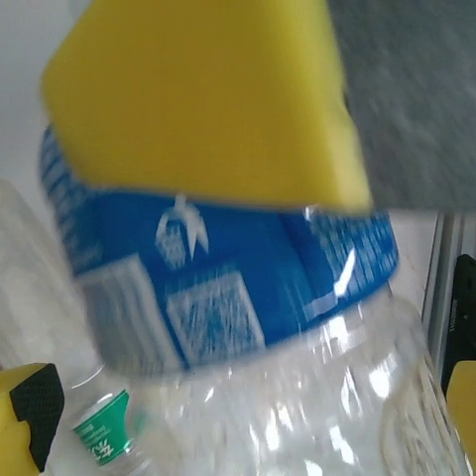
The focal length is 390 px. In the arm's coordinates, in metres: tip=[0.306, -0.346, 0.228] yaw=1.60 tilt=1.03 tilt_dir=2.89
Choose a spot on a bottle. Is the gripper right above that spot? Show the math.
Bottle: at (259, 331)
Going straight down, the gripper lands at: (136, 426)
Gap right in the picture ≈ -0.020 m, after correcting for the viewing angle (in raw pixels, the point is right of the landing spot)
Gap up in the picture ≈ -0.001 m
Picture right, in the arm's axes = (cos(yaw), sin(yaw)) = (cos(1.60), sin(1.60)) = (-0.029, 1.000)
Picture up, in the arm's axes = (-sin(yaw), cos(yaw)) = (-1.000, -0.029)
Move = gap right × picture right + gap up × picture up = -0.020 × (-0.029, 1.000) + (-0.001) × (-1.000, -0.029) = (0.002, -0.020) m
New position = tip + move = (0.306, -0.346) + (0.002, -0.020) = (0.308, -0.366) m
Distance to move = √(0.002² + (-0.020)²) = 0.02010 m
Lined up (within 0.02 m)? 0.02010 ≥ 0.02, so no
